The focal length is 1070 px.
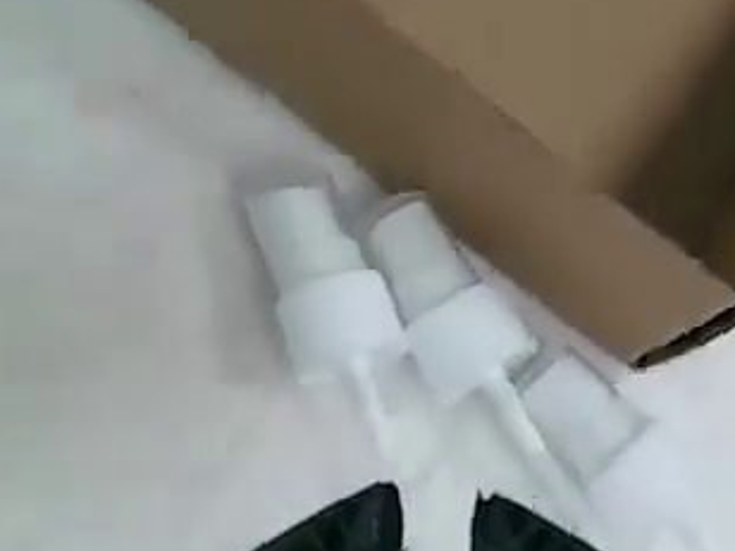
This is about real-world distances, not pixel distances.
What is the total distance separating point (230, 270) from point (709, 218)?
144 mm

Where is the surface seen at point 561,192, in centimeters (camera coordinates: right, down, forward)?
(4.3, -1.9, 23.9)

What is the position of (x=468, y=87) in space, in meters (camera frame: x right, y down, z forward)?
(0.022, -0.040, 0.233)

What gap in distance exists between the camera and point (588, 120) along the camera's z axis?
32.5 centimetres

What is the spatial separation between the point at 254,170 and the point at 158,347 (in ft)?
0.172

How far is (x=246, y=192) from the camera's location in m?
0.278

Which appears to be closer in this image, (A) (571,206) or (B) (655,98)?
(A) (571,206)

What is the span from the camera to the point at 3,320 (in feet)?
0.822

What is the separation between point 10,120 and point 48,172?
16mm

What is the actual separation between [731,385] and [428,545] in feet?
0.341

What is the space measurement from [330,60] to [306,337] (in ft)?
0.211

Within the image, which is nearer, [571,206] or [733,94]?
[571,206]

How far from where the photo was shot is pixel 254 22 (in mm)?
264

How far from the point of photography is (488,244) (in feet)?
0.913

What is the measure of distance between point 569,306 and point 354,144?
6.9 cm

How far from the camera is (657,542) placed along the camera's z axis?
27.1 cm

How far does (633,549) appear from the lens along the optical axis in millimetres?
268

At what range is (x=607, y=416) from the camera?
0.271 metres

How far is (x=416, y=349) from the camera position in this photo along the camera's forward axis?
0.263m

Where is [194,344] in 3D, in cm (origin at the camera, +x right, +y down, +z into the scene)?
(-4.1, 1.7, 26.2)
